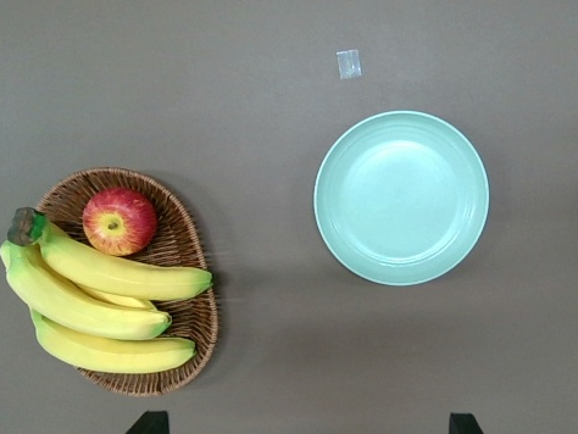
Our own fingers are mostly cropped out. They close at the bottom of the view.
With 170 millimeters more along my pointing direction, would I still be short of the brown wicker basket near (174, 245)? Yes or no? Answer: Yes.
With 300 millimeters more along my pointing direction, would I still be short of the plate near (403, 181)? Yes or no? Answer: Yes.
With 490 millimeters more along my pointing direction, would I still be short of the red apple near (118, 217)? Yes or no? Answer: No.
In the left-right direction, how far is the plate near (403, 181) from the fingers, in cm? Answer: About 8.2 centimeters to the right, I think.
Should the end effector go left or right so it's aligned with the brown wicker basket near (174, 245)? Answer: Left.
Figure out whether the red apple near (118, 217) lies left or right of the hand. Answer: From what I can see, left.
